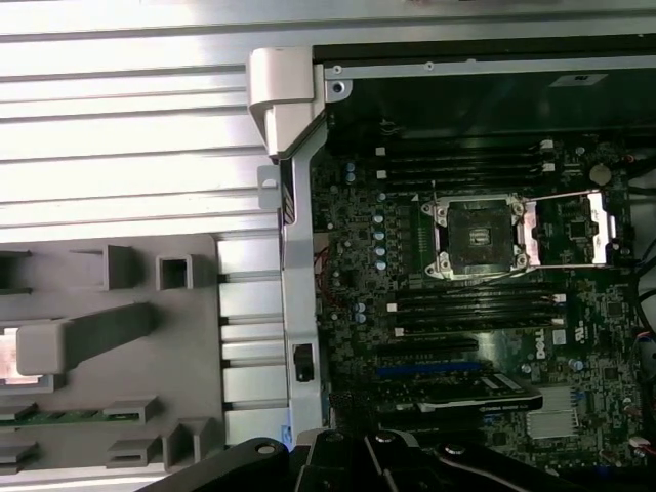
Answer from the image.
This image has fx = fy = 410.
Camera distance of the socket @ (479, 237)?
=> 363 millimetres
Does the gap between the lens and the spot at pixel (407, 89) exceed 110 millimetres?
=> Yes
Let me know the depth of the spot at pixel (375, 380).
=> 359 millimetres
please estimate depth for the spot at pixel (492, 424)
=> 360 millimetres
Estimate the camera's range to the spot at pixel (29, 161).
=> 381 millimetres
